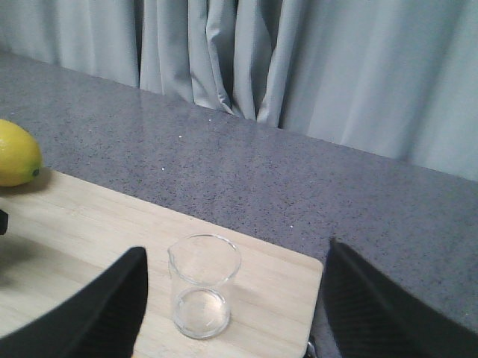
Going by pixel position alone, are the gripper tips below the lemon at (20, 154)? yes
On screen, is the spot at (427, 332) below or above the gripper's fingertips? below
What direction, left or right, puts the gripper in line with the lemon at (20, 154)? left
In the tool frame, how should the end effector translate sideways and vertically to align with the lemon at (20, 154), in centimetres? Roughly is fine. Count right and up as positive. (-21, -4)
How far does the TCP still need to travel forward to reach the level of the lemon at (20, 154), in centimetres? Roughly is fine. 25
